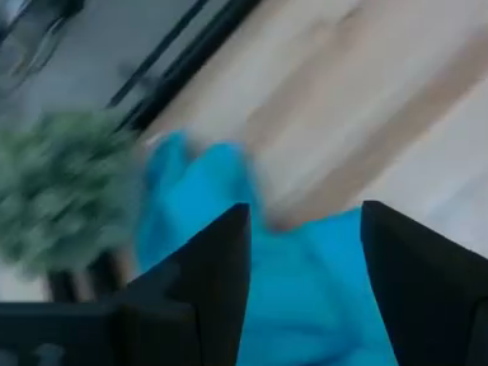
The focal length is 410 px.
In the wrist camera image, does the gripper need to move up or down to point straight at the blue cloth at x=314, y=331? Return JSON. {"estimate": "down"}
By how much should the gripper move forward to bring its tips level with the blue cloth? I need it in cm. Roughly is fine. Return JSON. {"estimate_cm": 11}
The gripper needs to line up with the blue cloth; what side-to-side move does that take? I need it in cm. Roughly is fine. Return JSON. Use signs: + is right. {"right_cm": 2}
